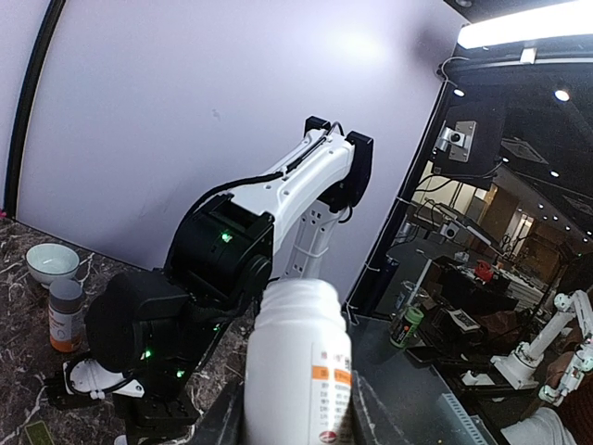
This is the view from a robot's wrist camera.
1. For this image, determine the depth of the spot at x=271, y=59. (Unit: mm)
Depth: 659mm.
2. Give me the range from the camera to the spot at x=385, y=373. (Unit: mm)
It's 660mm away.
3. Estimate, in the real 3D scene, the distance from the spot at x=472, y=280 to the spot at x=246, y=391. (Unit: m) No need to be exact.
I get 3.78m.
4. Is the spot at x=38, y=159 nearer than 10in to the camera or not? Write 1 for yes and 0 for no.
0
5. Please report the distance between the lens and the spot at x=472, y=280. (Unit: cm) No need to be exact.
It's 317cm away.
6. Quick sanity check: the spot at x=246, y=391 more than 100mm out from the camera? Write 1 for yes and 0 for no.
0
